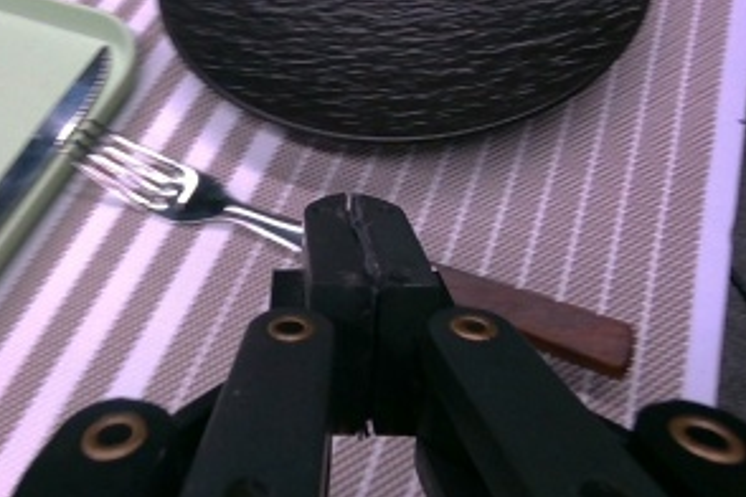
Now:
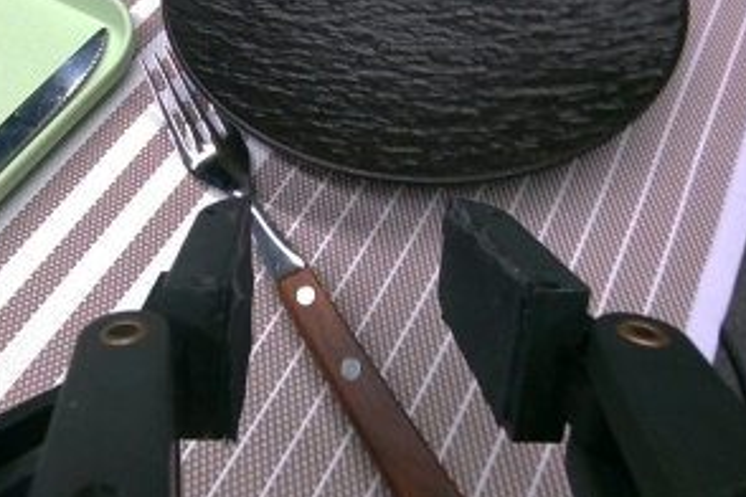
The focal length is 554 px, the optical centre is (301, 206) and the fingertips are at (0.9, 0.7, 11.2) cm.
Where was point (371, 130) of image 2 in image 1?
[377, 100]
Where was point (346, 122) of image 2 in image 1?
[352, 97]
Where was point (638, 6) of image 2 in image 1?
out of view
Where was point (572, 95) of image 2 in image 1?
[558, 41]
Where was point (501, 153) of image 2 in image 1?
[501, 102]
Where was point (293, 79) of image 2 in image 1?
[294, 66]
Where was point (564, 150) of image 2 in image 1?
[560, 91]
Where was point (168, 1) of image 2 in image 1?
[166, 9]
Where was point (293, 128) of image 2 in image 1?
[303, 108]
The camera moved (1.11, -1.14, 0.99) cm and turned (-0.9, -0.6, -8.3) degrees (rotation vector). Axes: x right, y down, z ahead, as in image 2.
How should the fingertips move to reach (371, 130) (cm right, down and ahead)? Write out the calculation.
Same point in image 1: (377, 100)
Lens distortion: small
Without the rotation = (377, 100) rotated by (0.9, 0.6, 8.3) degrees = (398, 103)
Shift in x = 398 - 371 = 27 px
Pixels from centre = 398 - 301 = 97 px
Depth = (focal length * move right - pixels from centre * move ahead) / shift = (554 * 1.11 - 97 * 0.99) / 27 = (614.94 - 96.03) / 27 = 518.91 / 27 = 19.2 cm
Right of the camera = (x - centre x) * depth / focal length = (371 - 301) * 19.2 / 554 = 2.4 cm
Down from the camera = (y - centre y) * depth / focal length = (130 - 206) * 19.2 / 554 = -2.6 cm
From the fingertips = (right, down, depth) - fingertips = (2.4, -2.6, 19.2) - (0.9, 0.7, 11.2) = (1.5, -3.3, 8.0) cm
Would closing now pinch that exact spot? no
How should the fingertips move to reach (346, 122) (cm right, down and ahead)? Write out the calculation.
Same point in image 1: (352, 97)
Lens distortion: small
Without the rotation = (352, 97) rotated by (0.9, 0.6, 8.3) degrees = (374, 97)
Shift in x = 374 - 346 = 28 px
Pixels from centre = 374 - 301 = 73 px
Depth = (focal length * move right - pixels from centre * move ahead) / shift = (554 * 1.11 - 73 * 0.99) / 28 = (614.94 - 72.27) / 28 = 542.67 / 28 = 19.4 cm
Right of the camera = (x - centre x) * depth / focal length = (346 - 301) * 19.4 / 554 = 1.6 cm
Down from the camera = (y - centre y) * depth / focal length = (122 - 206) * 19.4 / 554 = -2.9 cm
From the fingertips = (right, down, depth) - fingertips = (1.6, -2.9, 19.4) - (0.9, 0.7, 11.2) = (0.7, -3.6, 8.2) cm
Would closing now pinch that exact spot? no
